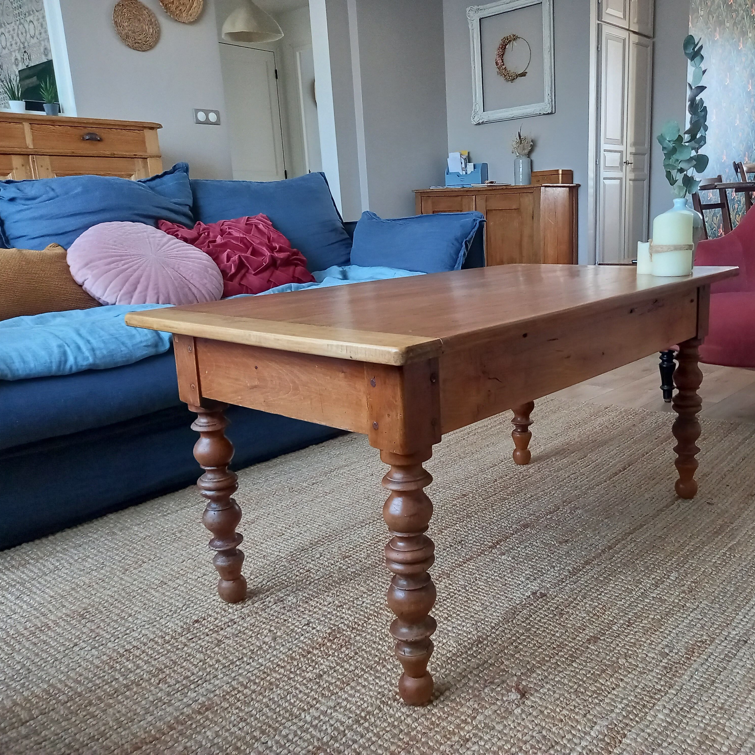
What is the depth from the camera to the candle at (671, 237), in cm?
142.7
